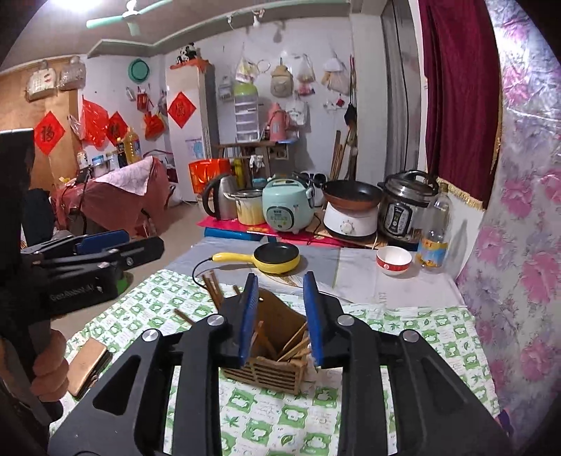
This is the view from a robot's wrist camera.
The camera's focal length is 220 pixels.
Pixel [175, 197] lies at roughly 263 centimeters from the camera.
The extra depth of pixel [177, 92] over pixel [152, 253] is 180 centimeters.
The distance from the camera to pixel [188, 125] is 213 centimeters.
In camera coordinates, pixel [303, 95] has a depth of 201 centimeters.
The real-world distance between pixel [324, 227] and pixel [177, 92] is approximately 232 centimeters.
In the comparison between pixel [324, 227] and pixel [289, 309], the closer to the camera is pixel [289, 309].
